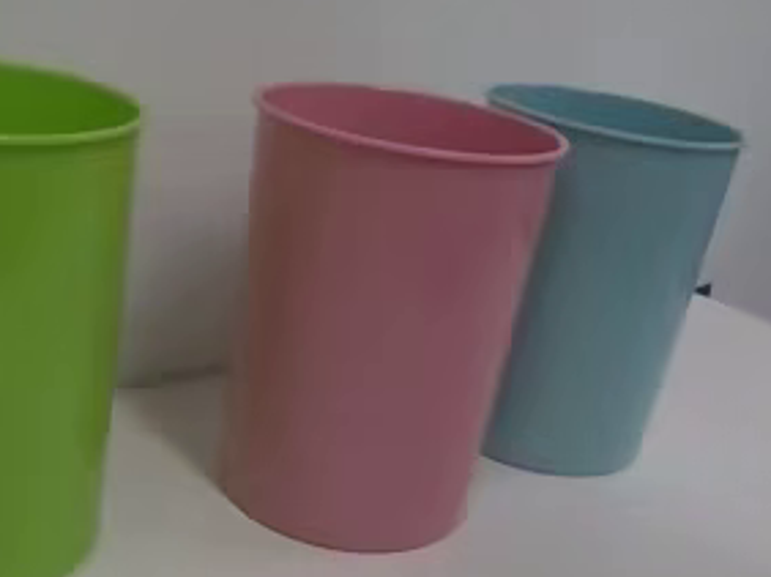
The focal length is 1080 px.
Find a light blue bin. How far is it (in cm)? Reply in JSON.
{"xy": [627, 233], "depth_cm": 62.8}
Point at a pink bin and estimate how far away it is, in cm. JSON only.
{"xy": [386, 274], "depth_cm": 51.9}
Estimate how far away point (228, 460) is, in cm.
62.4
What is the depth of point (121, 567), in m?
0.55
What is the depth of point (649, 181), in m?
0.61
